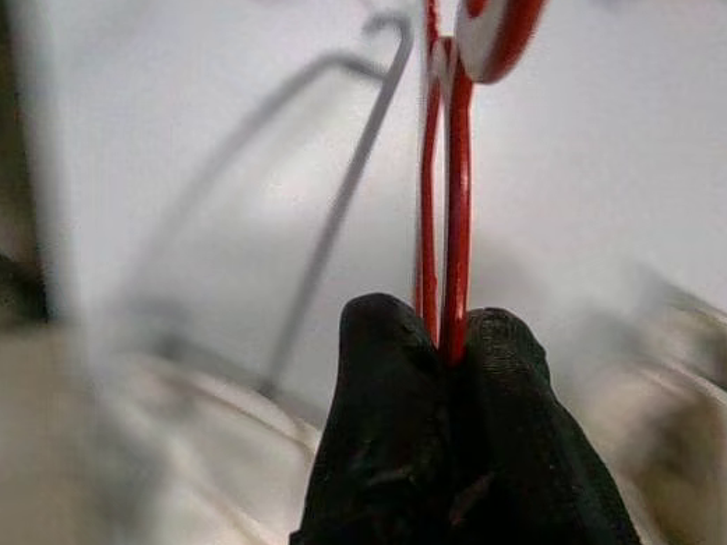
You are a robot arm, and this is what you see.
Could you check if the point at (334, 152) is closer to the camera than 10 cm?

Nope.

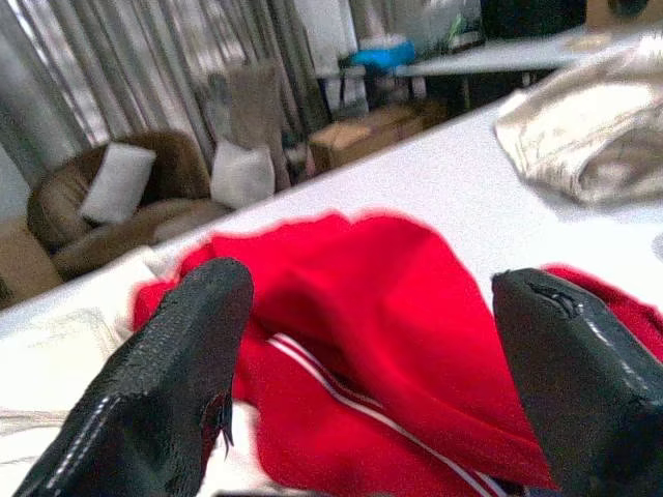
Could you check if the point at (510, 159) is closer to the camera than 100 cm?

Yep.

